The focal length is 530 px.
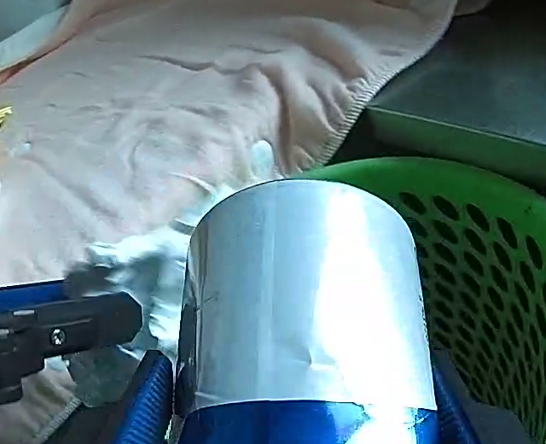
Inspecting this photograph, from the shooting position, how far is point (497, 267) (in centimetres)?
31.9

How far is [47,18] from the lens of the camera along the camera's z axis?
652 mm

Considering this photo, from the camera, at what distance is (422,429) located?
0.301ft

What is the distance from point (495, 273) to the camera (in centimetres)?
32.5

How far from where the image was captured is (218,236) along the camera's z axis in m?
0.122

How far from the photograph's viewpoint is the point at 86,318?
166 millimetres

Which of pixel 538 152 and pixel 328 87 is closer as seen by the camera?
pixel 538 152

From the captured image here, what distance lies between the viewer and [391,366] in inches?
3.81

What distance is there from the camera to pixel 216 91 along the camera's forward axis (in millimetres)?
395

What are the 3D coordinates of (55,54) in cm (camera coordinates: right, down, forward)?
(-28.6, -21.9, 62.1)

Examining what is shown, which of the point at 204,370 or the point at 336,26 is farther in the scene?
the point at 336,26

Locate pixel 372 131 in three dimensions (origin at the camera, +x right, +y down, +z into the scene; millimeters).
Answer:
(67, -62, 348)

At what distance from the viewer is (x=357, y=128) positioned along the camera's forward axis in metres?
0.355

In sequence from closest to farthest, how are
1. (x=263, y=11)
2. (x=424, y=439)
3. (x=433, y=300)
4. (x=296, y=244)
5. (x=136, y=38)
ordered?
1. (x=424, y=439)
2. (x=296, y=244)
3. (x=433, y=300)
4. (x=263, y=11)
5. (x=136, y=38)

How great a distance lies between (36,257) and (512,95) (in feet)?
1.055

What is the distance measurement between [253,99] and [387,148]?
100 mm

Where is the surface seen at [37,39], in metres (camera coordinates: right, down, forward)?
(-0.323, -0.248, 0.635)

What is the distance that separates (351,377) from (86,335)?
0.349 feet

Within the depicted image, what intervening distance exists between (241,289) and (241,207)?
0.076ft

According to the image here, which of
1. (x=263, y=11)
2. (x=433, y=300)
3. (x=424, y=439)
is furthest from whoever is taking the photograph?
(x=263, y=11)

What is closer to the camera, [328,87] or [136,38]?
[328,87]
